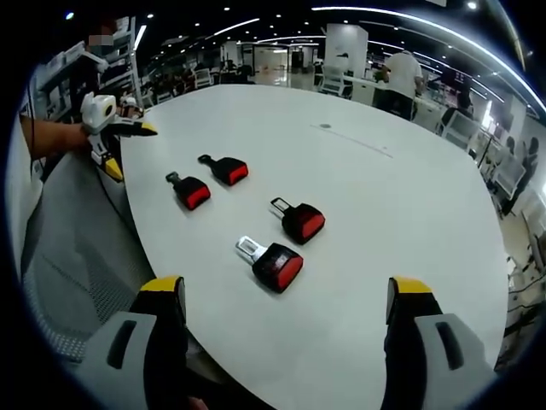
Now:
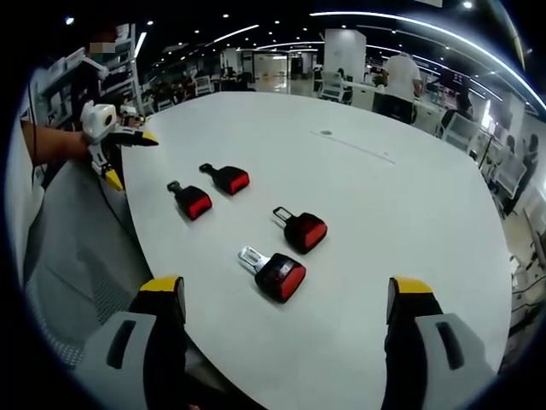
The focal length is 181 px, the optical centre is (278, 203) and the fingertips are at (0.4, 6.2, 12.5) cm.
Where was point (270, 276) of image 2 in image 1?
[268, 266]
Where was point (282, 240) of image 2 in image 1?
[280, 230]
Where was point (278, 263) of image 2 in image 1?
[275, 253]
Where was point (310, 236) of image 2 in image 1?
[308, 226]
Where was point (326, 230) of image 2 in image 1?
[324, 221]
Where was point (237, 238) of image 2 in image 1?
[235, 228]
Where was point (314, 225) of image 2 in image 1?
[311, 215]
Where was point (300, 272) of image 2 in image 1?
[297, 262]
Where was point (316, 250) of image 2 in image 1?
[314, 241]
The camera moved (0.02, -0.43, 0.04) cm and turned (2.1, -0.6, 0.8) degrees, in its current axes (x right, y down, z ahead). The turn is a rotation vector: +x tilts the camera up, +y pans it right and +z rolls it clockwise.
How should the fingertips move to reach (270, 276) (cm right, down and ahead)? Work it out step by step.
Same point in image 1: (268, 266)
Lens distortion: small
Without the rotation = (268, 266) rotated by (-2.1, 0.6, -0.8) degrees = (271, 274)
Disparity in y = 274 - 276 = -2 px, too small to triangulate
Depth ≈ 20.1 cm
Right of the camera ≈ -1.0 cm
Down from the camera ≈ 8.6 cm
From the fingertips = (right, down, depth) - fingertips = (-1.0, 8.6, 20.1) - (0.4, 6.2, 12.5) = (-1.4, 2.4, 7.6) cm
Between the fingers? no
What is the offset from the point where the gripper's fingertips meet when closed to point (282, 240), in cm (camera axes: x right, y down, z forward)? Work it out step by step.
Same point in image 1: (280, 230)
Lens distortion: small
Without the rotation = (280, 230) rotated by (-2.1, 0.6, -0.8) degrees = (282, 237)
Disparity in y = 237 - 240 = -3 px, too small to triangulate
Depth ≈ 27.5 cm
Right of the camera = (x - centre x) * depth / focal length = (282 - 278) * 27.5 / 181 = 0.6 cm
Down from the camera = (y - centre y) * depth / focal length = (240 - 203) * 27.5 / 181 = 5.6 cm
From the fingertips = (right, down, depth) - fingertips = (0.6, 5.6, 27.5) - (0.4, 6.2, 12.5) = (0.2, -0.6, 15.0) cm
Between the fingers? no
